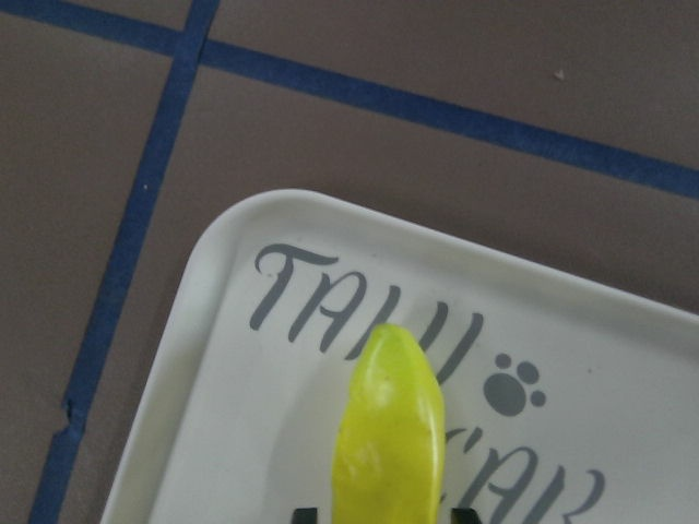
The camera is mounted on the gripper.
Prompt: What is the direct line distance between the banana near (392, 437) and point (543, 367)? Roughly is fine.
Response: 6 cm

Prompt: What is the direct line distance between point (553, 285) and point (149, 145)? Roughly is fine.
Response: 15 cm

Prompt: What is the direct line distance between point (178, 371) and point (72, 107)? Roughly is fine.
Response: 10 cm

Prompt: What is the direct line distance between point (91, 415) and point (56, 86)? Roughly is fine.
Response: 12 cm

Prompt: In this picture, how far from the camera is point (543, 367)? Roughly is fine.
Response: 16 cm

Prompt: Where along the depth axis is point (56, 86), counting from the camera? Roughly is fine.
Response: 18 cm

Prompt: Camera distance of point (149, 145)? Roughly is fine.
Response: 18 cm

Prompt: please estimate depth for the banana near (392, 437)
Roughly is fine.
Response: 14 cm

